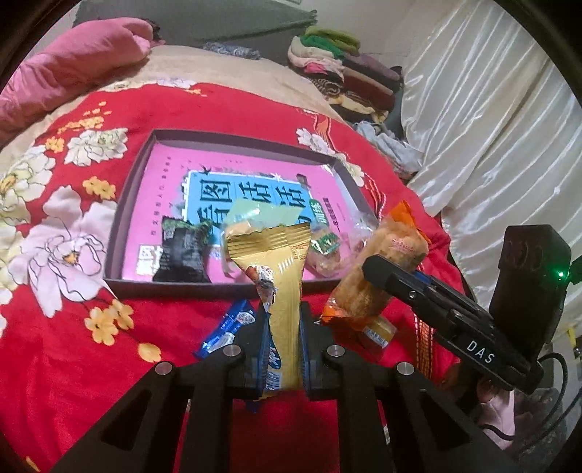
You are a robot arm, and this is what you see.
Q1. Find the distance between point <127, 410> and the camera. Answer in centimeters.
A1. About 4 cm

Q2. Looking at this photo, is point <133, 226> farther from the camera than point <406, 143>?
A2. No

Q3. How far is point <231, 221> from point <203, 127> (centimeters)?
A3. About 22 cm

